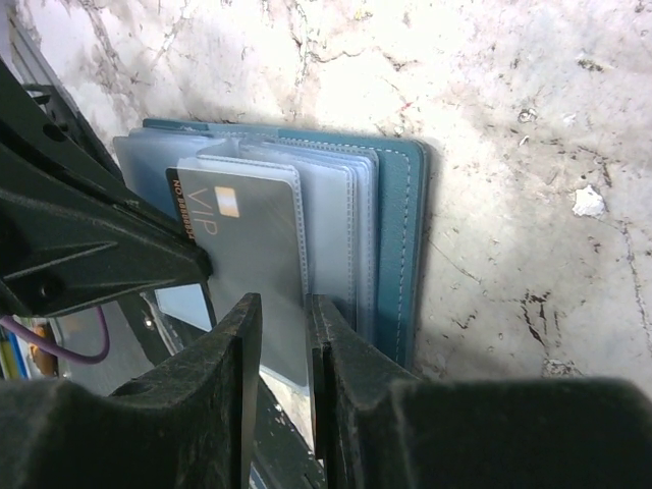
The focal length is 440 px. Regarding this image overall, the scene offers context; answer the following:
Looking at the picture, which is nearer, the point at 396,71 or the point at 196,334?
the point at 396,71

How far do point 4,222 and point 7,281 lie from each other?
0.023 m

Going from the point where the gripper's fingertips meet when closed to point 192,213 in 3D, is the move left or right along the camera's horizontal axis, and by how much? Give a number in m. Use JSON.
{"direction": "left", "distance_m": 0.038}

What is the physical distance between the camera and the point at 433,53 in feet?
0.373

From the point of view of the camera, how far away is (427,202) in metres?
0.123

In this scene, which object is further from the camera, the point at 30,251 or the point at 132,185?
the point at 132,185

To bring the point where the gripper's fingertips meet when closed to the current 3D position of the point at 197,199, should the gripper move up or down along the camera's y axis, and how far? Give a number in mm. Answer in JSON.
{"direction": "up", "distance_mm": 36}

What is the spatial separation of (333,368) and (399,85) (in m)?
0.080

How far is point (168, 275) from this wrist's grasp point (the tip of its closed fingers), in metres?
0.055

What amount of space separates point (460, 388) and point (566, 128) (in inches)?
3.17

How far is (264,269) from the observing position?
0.160m

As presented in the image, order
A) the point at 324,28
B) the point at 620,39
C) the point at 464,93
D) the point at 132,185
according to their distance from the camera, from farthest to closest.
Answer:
1. the point at 132,185
2. the point at 324,28
3. the point at 464,93
4. the point at 620,39

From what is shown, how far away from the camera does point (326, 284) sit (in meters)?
0.145

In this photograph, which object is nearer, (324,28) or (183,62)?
(324,28)

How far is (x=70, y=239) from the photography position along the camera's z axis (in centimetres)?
16.5

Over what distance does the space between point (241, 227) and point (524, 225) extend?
0.092 meters

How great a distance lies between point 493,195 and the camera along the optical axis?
10.9cm

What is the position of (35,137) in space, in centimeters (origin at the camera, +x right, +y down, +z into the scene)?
(-10.9, -4.0, 15.9)

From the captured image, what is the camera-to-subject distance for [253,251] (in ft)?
0.523

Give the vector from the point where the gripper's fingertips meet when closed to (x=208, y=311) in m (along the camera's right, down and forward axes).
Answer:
(-0.039, 0.011, 0.047)

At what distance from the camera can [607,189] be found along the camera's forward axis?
91 millimetres

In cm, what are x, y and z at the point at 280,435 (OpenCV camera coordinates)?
(-2.3, 9.4, 21.5)

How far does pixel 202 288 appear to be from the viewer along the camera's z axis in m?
0.188

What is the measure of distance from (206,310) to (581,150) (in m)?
0.156

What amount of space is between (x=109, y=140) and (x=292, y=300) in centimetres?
24.6

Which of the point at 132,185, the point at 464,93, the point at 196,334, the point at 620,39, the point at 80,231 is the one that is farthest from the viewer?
the point at 196,334

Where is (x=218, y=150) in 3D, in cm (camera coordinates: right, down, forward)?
(-4.0, -3.5, 16.2)
